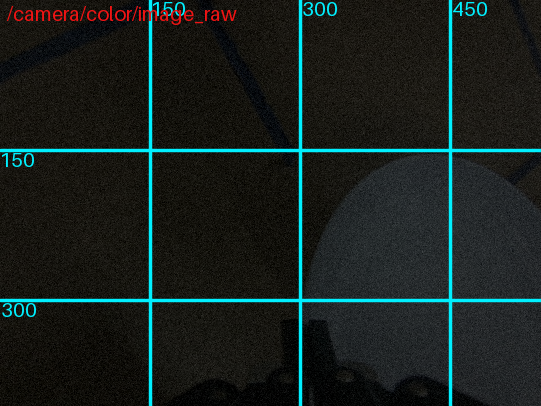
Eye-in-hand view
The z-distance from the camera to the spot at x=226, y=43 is 24.3 centimeters.
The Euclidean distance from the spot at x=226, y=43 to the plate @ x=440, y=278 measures 18.5 centimeters.
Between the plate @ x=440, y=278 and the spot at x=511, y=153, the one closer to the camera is the plate @ x=440, y=278.
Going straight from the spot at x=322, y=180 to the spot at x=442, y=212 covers 8.5 centimeters.
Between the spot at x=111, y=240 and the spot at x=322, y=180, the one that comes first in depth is the spot at x=111, y=240.
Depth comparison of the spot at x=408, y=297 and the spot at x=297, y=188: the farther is the spot at x=297, y=188.
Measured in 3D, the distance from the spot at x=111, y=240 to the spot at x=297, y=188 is 11.8 centimeters.
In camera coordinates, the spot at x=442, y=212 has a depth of 20.5 centimeters.
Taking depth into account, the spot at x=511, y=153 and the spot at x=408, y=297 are 20.4 centimeters apart.
